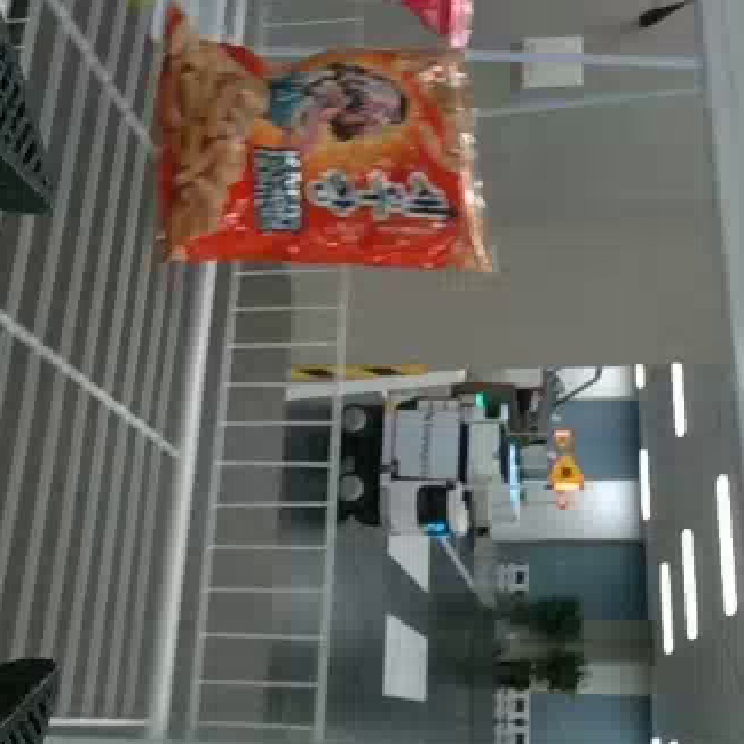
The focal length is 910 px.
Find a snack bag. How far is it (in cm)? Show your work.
Pixel: (333, 156)
Edges: (162, 133), (473, 144)
Apparent size = √((473 - 162)² + (144 - 133)²) = 311 px
Actual size ≈ 20.1 cm
Depth = focal length × actual size / apparent size = 910 × 20.1 / 311 = 58.8 cm
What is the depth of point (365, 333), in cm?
230.9
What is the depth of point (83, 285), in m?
0.463
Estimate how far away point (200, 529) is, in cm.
57.5
